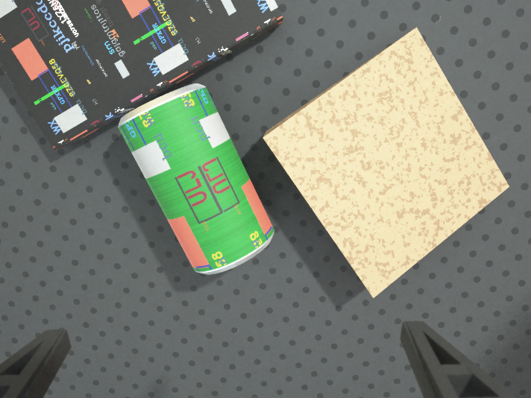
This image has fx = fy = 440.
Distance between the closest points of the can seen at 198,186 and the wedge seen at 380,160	0.9 inches
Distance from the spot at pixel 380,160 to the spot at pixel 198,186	5.2 inches
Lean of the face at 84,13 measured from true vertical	90°
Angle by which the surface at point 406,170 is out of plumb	72°
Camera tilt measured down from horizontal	75°
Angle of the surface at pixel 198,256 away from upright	58°
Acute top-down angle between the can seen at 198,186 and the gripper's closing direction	67°
